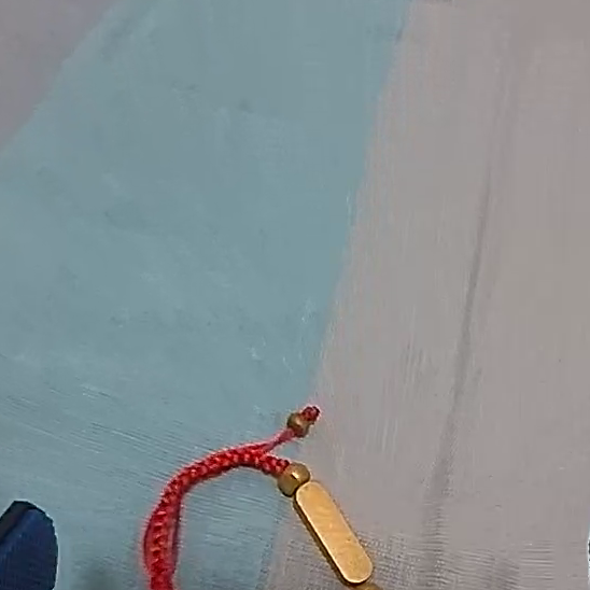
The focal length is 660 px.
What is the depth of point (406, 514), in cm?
17.4
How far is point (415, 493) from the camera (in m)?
0.178
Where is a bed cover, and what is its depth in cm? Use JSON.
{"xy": [190, 95], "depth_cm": 26.9}
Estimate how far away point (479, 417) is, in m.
0.194
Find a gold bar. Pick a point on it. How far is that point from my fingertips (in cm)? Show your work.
Where the fingertips would meet: at (335, 509), depth ≈ 12.9 cm
Gold bar: at (321, 518), depth ≈ 16.5 cm
Ahead = object depth - fingertip depth = 16.5 - 12.9 = 3.6 cm
Right of the fingertips ≈ -0.3 cm
Down from the fingertips ≈ 1.3 cm
Total distance = √(ahead² + right² + down²) = √(3.6² + (-0.3)² + 1.3²) = 3.8 cm
